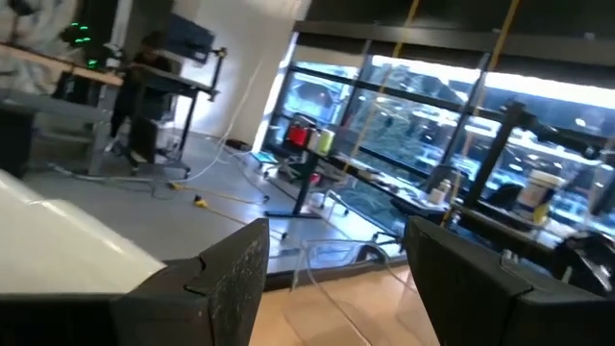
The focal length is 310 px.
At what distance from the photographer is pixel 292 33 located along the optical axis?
5221 mm

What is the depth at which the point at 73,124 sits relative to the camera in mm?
2770

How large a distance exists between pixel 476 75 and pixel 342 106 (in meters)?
1.823

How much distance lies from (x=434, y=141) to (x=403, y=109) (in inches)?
24.37

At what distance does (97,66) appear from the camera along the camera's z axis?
9.003ft

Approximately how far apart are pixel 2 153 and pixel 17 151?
0.077m

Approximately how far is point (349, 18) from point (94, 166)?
12.213ft

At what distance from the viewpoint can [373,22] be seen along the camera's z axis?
414.5cm

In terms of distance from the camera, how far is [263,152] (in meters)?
5.513

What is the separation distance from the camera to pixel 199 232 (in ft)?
8.117

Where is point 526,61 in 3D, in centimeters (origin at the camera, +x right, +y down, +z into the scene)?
(203.9, -107.7, 289.8)

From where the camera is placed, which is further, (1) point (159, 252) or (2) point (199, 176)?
(2) point (199, 176)

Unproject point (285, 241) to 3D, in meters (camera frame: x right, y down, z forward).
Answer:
(-0.223, 0.606, 2.873)

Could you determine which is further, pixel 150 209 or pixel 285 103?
pixel 285 103

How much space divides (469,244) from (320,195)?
4.320m

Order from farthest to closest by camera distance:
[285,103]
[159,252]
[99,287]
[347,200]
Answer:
[285,103] > [347,200] > [159,252] > [99,287]

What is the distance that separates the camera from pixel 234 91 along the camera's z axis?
5.136m

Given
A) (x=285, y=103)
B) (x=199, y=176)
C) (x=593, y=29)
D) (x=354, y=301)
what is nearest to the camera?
(x=354, y=301)

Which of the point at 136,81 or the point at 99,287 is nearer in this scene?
the point at 99,287

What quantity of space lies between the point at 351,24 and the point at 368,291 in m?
4.542

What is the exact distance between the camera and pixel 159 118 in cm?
325.9

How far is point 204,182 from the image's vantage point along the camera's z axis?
11.713ft

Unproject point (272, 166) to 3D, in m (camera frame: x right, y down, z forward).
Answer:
(-0.638, -0.158, 5.285)
